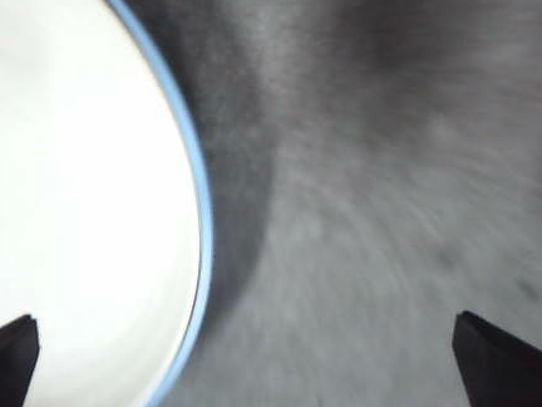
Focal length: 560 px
Checking: how far is the point at x=116, y=127 from my camera right now? Roughly is fine. Tell me briefly. 178 mm, roughly.
If I drew a straight line from the point at x=261, y=405 to the point at x=134, y=97, how long would it be? Roughly is fine. Tell me briefly. It's about 118 mm.
Checking: how far is the point at x=535, y=93 from my camera right now? Roughly is fine. Tell me briefly. About 153 mm.
does the camera sit more than 70 mm from the point at x=134, y=97 Yes
What's the distance between the point at x=226, y=153 and the point at x=535, y=93? Roughly is fine. Tell me briefly. The distance is about 90 mm.
camera to the point at x=383, y=73 distance pls
Roughly is fine. Tell me briefly. Depth: 162 mm.
What's the range from the camera to the point at x=16, y=137? Roughly is fine. Tell me briefly. Its depth is about 194 mm.
